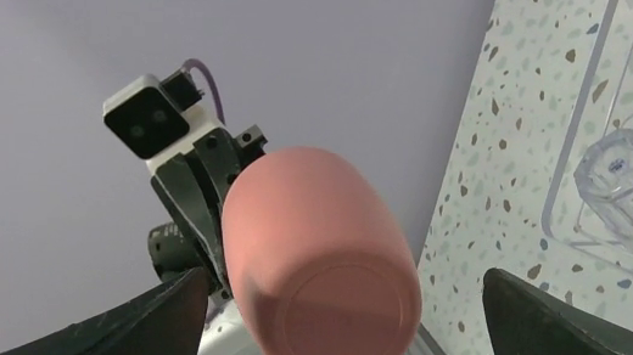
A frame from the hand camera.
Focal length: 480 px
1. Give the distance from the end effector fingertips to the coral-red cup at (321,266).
Looks like 11 millimeters.
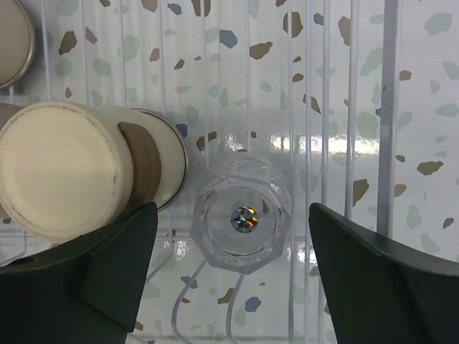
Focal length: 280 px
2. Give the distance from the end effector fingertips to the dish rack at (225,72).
Looks like 121 millimeters.
